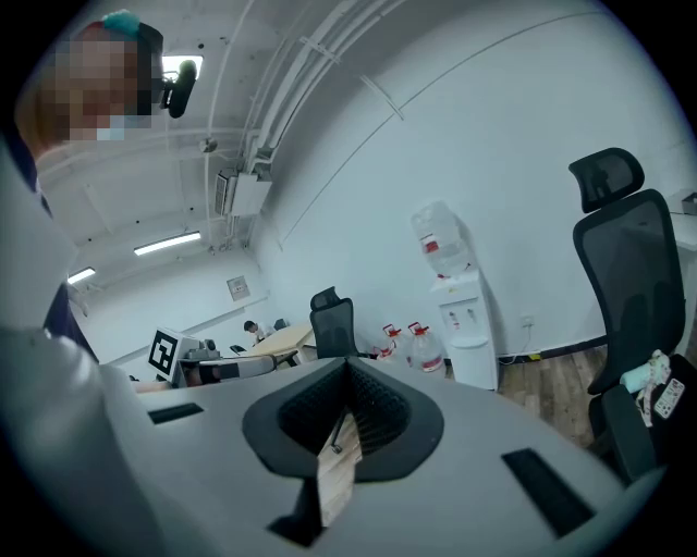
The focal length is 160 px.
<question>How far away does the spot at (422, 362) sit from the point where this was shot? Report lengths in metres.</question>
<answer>1.140</answer>
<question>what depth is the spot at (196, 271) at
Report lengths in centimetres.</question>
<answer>308.2</answer>
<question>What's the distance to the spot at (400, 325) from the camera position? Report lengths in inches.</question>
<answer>59.7</answer>
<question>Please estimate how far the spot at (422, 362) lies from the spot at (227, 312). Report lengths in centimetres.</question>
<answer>413.4</answer>
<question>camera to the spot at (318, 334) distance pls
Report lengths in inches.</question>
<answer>57.4</answer>
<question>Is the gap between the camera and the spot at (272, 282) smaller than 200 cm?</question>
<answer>No</answer>
